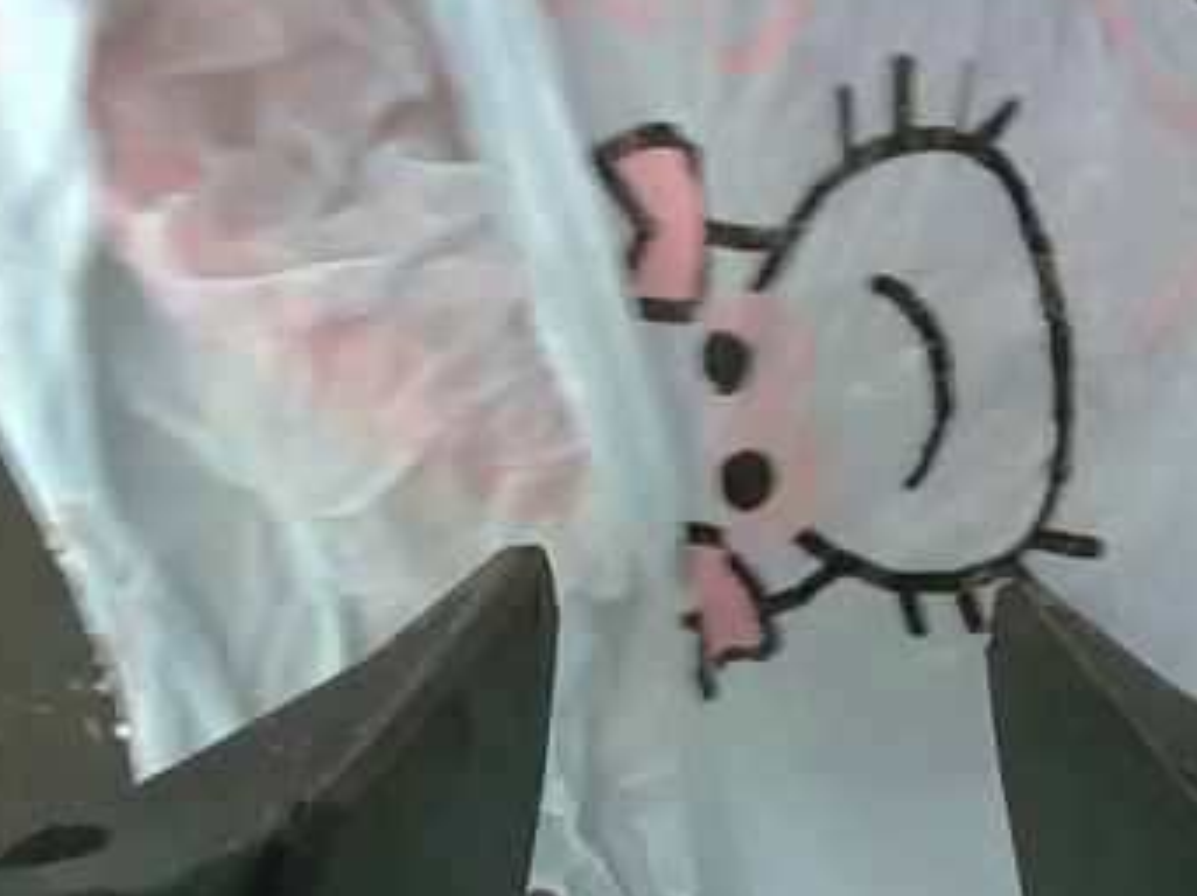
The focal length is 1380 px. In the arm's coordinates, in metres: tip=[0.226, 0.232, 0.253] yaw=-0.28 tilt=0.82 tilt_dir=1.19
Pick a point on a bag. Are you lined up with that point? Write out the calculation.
Bag: pixel (715, 85)
Where the gripper would land if lowered vertically: (757, 603)
Error right in the image ≈ -0.005 m
Error up in the image ≈ 0.053 m
Image right, in the arm's axes = (cos(yaw), sin(yaw)) = (cos(-0.28), sin(-0.28)) = (0.961, -0.276)
Image up, in the arm's axes = (-sin(yaw), cos(yaw)) = (0.276, 0.961)
Move = error right × image right + error up × image up = -0.005 × (0.961, -0.276) + 0.053 × (0.276, 0.961) = (0.010, 0.052) m
New position = tip + move = (0.226, 0.232) + (0.010, 0.052) = (0.236, 0.284) m
Distance to move = √(0.010² + 0.052²) = 0.053 m
Lined up (within 0.02 m)? 0.053 ≥ 0.02, so no
